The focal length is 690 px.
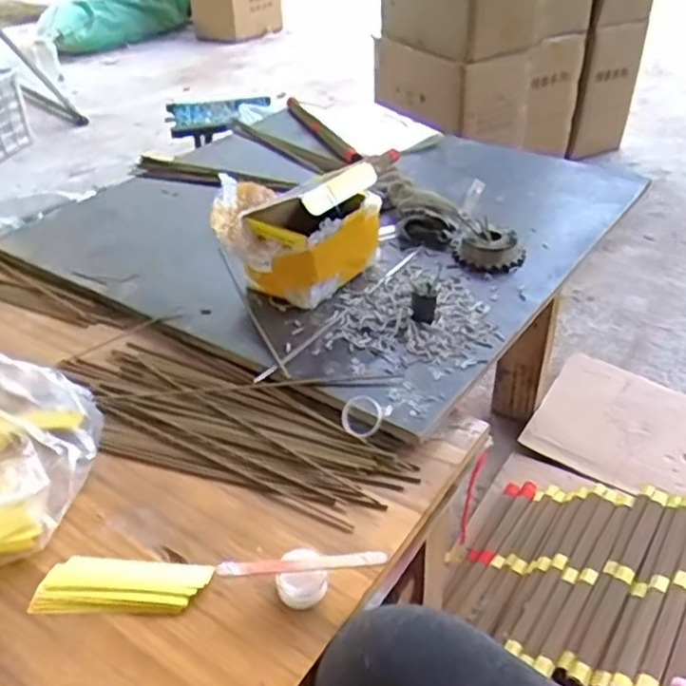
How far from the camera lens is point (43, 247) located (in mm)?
1004

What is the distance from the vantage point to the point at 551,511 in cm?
100.7

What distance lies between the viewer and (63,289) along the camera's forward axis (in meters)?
0.85

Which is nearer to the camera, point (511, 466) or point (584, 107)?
point (511, 466)

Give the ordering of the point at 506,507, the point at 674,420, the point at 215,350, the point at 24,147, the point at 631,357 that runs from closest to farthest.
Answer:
1. the point at 215,350
2. the point at 506,507
3. the point at 674,420
4. the point at 631,357
5. the point at 24,147

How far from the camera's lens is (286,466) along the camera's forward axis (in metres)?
0.61

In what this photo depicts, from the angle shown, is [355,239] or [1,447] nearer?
[1,447]

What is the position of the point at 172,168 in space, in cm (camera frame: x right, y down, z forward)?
(-27.8, -28.4, 112.9)

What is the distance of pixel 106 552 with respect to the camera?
0.55m

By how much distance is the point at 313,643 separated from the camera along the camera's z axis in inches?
18.97

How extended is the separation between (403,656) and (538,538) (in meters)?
0.61

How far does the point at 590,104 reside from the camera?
2483 mm

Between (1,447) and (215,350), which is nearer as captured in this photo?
(1,447)

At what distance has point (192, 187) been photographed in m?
1.04

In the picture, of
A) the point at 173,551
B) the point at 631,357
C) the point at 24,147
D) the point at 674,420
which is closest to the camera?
the point at 173,551

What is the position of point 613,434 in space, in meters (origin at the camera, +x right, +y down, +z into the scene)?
(0.466, 0.158, 1.195)

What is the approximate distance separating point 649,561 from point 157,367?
0.67 metres

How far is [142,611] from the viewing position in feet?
1.64

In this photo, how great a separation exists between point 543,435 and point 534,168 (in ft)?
1.46

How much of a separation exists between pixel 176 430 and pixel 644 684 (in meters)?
0.52

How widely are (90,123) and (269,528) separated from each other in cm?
246.4

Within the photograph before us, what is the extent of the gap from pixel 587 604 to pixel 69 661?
23.93 inches

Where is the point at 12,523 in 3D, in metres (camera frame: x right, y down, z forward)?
(-0.255, 0.139, 0.535)
